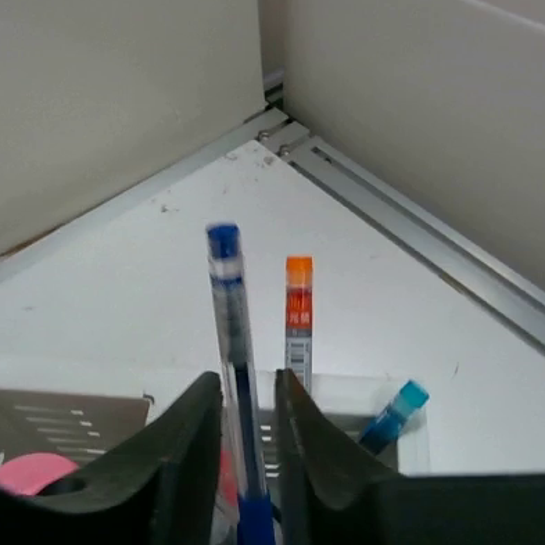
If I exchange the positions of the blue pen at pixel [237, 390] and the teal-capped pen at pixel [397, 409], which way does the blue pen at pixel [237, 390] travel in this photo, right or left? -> Right
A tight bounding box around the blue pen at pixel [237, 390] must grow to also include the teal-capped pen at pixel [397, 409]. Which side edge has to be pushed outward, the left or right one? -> Right
